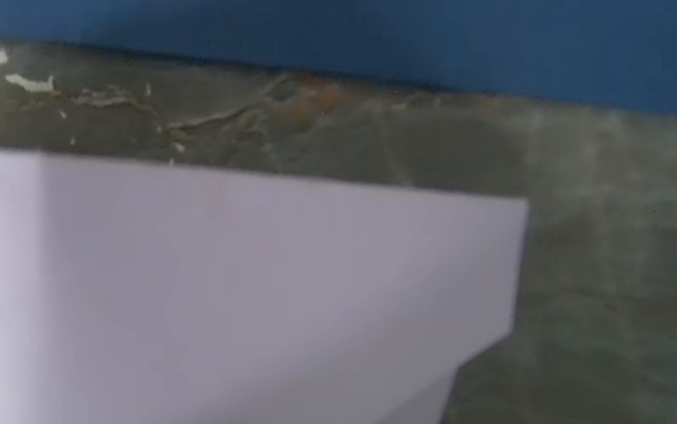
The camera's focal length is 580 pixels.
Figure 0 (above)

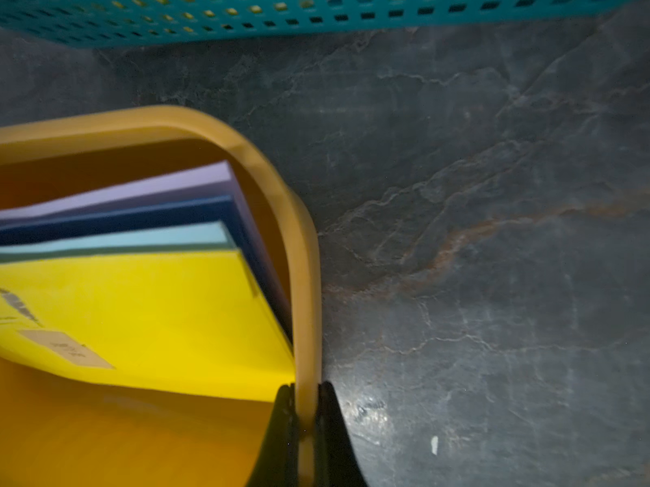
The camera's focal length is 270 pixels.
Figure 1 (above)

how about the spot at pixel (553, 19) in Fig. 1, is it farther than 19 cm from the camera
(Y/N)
N
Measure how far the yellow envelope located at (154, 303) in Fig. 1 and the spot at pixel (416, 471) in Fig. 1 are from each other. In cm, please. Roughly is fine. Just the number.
15
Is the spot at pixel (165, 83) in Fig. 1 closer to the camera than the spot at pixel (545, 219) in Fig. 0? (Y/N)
N
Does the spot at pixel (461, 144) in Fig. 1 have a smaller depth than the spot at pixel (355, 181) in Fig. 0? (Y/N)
N
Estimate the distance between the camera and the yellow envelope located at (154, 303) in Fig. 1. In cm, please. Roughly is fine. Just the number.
9
